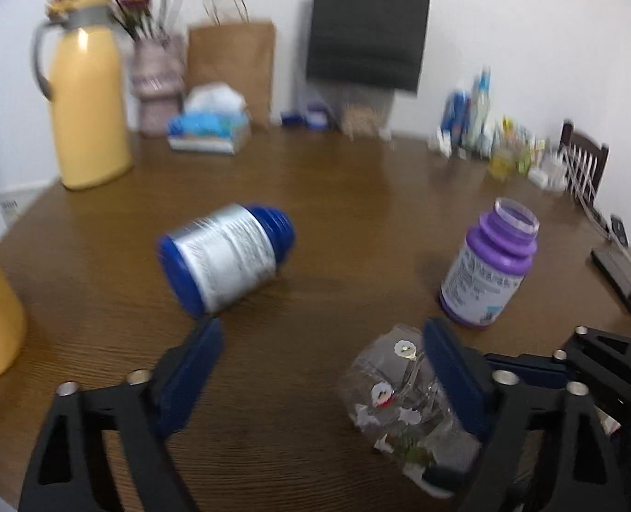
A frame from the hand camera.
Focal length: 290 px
Operator: Where in the image do you see the wooden table, and how far from the camera (in mm)?
Robot: (301,206), 340mm
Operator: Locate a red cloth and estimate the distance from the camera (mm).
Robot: Can't see any red cloth
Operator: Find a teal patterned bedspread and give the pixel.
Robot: Not in frame
Operator: how far away is point (540,386) from the camera in this shot
(Unit: mm) Digits only.
Robot: 102
Operator: Depth of point (302,43) from the viewer in mm? Digits only.
Robot: 541
